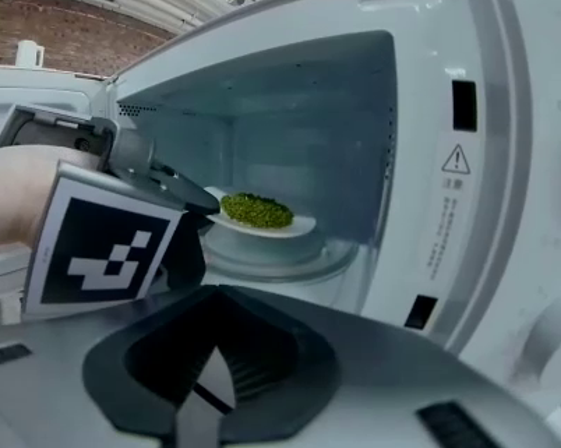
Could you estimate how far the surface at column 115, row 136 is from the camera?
8.8 cm

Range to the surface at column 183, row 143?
29.2 cm

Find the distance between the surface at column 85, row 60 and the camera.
97.8 cm

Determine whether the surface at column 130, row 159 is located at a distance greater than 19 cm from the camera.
no

